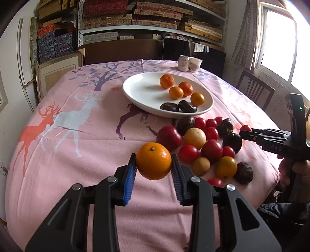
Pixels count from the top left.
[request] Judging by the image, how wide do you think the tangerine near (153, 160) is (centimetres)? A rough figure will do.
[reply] Looks like 3 centimetres.
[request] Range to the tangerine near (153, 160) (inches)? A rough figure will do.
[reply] It's roughly 4 inches from the lens.
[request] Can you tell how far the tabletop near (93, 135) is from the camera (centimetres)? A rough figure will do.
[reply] The tabletop near (93, 135) sits about 21 centimetres away.
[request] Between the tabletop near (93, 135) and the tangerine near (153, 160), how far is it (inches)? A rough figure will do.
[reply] It's about 6 inches.
